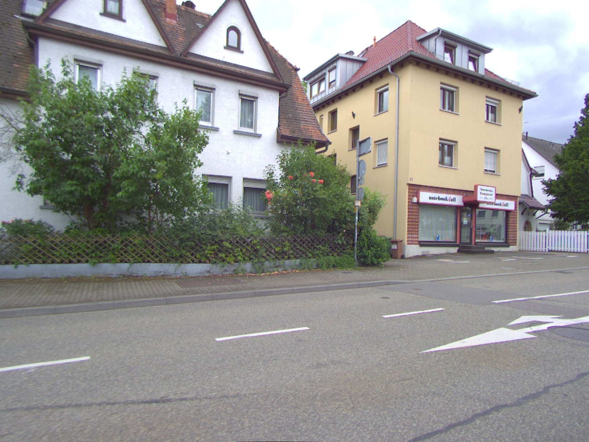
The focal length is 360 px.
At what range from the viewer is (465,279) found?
35.5 feet

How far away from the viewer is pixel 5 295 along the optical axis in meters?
7.29

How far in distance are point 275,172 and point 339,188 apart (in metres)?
3.64

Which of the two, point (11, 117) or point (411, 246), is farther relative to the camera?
point (411, 246)

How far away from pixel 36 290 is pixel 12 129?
4.09 metres

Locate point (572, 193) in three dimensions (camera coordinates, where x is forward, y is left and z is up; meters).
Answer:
(25.12, -18.59, 1.73)

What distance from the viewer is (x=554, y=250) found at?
2014 cm

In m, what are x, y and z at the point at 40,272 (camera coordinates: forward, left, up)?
(9.23, 6.69, -1.31)

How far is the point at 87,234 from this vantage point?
9.64 m

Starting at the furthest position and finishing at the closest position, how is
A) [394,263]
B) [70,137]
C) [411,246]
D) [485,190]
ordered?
[485,190]
[411,246]
[394,263]
[70,137]

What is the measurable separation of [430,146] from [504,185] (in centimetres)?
640

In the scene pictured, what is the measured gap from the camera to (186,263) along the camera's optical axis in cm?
1001

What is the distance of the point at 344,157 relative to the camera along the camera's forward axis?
22.2 m

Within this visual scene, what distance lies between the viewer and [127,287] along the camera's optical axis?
822 cm

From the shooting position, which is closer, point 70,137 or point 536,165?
point 70,137

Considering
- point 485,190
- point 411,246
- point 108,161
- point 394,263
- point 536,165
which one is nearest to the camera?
point 108,161

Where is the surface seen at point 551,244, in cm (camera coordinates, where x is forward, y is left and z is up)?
(2349, -1612, -139)

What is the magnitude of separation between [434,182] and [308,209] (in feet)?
31.6

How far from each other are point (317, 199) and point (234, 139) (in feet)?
14.0

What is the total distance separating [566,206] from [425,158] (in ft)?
46.1

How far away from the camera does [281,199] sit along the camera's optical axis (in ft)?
38.3

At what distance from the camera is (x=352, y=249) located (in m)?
12.7

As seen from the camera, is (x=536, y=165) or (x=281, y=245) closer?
(x=281, y=245)
